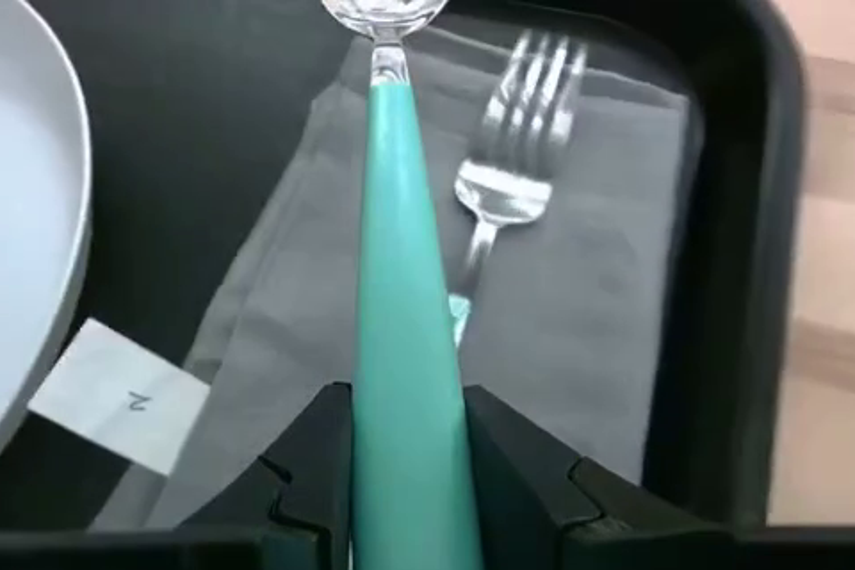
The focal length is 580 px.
To grasp the white paper tag near (118, 394), what opening width is needed, in m?
0.026

how big is the white paper tag near (118, 394) lengthwise
Give it in m.
0.037

depth from camera for the teal-handled utensil near (419, 567)
Give it in m.
0.077

